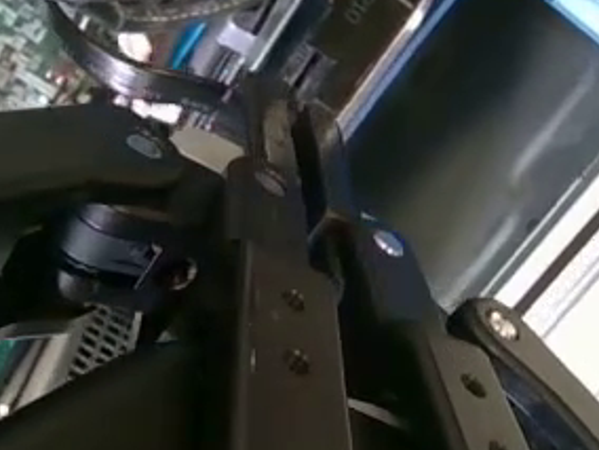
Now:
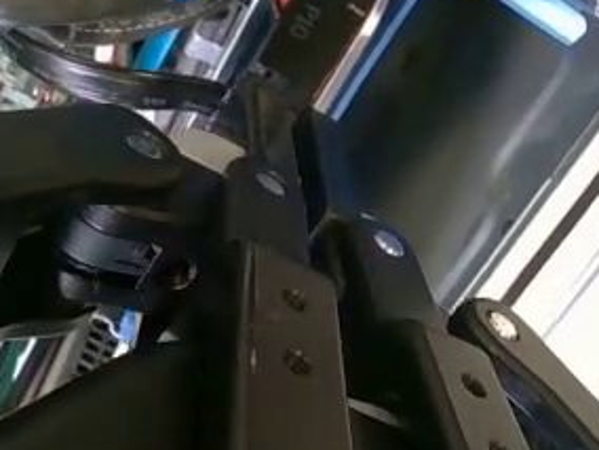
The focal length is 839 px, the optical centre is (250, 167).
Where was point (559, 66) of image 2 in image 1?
[585, 76]
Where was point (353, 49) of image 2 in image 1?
[396, 42]
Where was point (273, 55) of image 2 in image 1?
[324, 40]
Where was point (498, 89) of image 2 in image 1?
[520, 98]
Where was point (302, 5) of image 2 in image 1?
out of view
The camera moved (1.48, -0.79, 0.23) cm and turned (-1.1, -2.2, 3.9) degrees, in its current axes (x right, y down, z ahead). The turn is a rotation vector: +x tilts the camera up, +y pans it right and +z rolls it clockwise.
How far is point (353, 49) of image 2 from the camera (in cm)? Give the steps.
Same point in image 1: (396, 42)
Lens distortion: small
Corrected for the turn = (396, 42) rotated by (1.1, 2.2, -3.9) degrees = (420, 14)
Disparity in x = 420 - 353 = 67 px
Pixels from centre = 420 - 250 = 170 px
Depth = (focal length × move right - pixels from centre × move ahead) / disparity = (839 × 1.48 - 170 × 0.23) / 67 = (1241.72 - 39.1) / 67 = 1202.62 / 67 = 17.9 cm
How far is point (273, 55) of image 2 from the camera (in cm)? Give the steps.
Same point in image 1: (324, 40)
Lens distortion: small
Corrected for the turn = (324, 40) rotated by (1.1, 2.2, -3.9) degrees = (347, 17)
Disparity in x = 347 - 273 = 74 px
Pixels from centre = 347 - 250 = 97 px
Depth = (focal length × move right - pixels from centre × move ahead) / disparity = (839 × 1.48 - 97 × 0.23) / 74 = (1241.72 - 22.31) / 74 = 1219.41 / 74 = 16.5 cm
